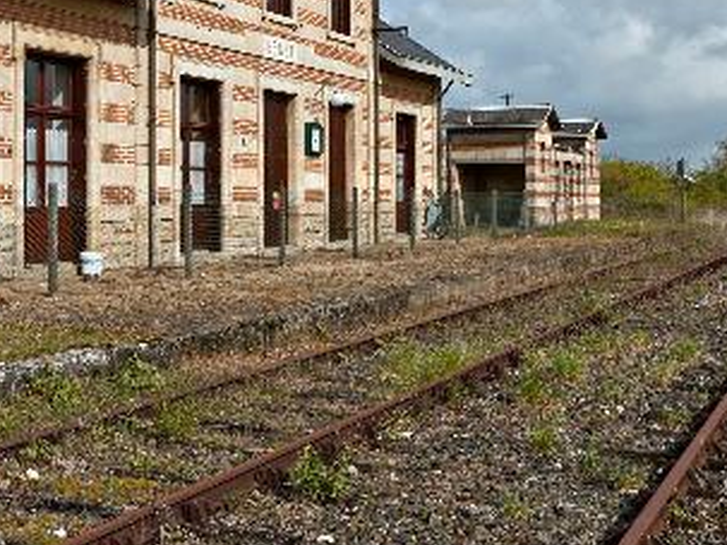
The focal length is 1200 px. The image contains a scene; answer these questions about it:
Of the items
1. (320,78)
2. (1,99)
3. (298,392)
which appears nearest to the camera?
(298,392)

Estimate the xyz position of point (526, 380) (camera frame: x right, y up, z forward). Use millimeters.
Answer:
(1109, -728, 8478)

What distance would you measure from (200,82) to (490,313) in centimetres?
762

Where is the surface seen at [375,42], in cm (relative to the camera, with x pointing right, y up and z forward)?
(23, 463, 2388)

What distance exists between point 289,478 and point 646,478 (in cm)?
168

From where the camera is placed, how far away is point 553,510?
5361mm

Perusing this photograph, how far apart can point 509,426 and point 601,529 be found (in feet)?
6.98

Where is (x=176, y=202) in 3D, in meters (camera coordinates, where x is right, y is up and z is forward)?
(-2.74, 1.02, 17.39)

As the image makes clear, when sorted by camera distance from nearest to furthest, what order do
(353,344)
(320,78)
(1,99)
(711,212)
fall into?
(353,344)
(1,99)
(320,78)
(711,212)

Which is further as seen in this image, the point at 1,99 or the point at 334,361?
the point at 1,99

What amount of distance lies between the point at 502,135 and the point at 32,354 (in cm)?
3536

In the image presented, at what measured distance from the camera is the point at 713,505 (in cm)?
549

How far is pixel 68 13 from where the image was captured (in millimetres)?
15156

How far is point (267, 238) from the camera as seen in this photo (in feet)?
67.8

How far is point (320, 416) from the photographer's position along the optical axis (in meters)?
7.26

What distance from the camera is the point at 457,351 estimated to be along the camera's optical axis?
9.34 metres

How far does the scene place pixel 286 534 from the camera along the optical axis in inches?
193

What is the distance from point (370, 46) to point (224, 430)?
17717 mm

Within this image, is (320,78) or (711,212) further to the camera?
(711,212)

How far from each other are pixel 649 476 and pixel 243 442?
2064 mm

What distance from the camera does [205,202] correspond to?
18.6m

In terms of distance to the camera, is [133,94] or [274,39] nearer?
[133,94]

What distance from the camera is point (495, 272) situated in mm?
17086
